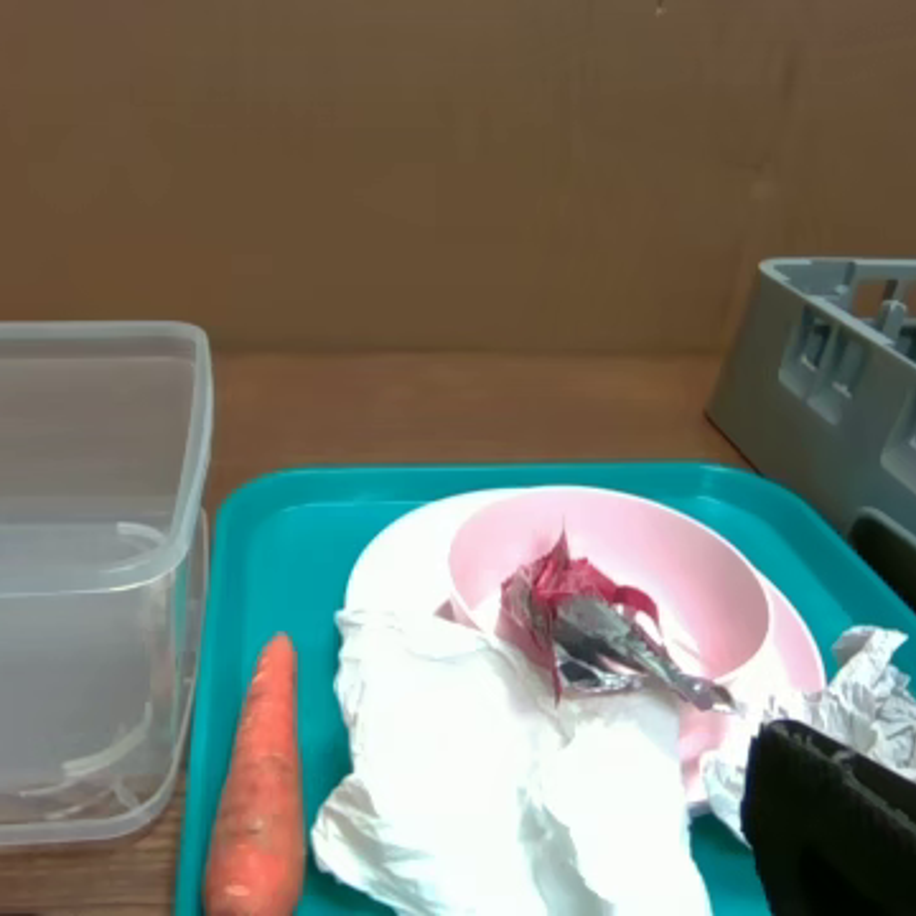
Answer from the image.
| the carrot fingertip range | 0.16 m |
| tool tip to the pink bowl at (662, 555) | 0.30 m |
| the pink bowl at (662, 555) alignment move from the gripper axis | right: 0.13 m / down: 0.12 m |
